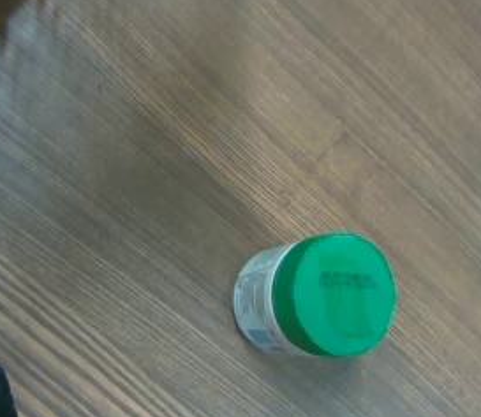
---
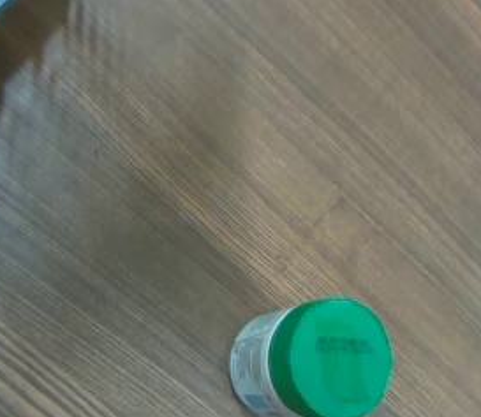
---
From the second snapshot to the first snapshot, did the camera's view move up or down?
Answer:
Down.
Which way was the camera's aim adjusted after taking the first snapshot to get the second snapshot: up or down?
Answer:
Up.
